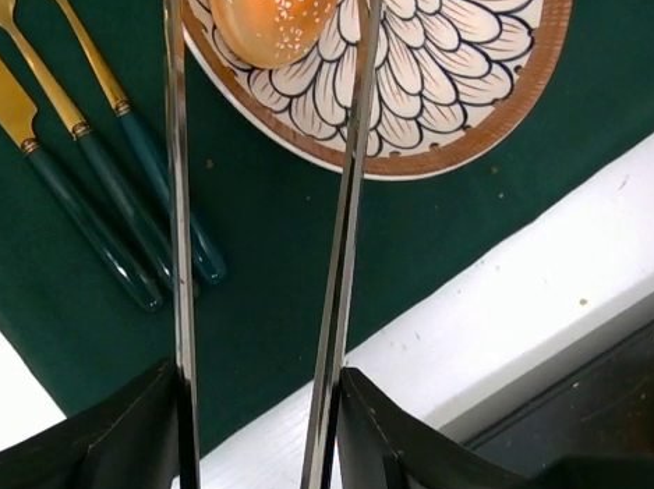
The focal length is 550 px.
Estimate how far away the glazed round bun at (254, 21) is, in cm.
21.8
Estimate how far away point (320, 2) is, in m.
0.209
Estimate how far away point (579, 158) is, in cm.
31.6
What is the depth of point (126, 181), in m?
0.228
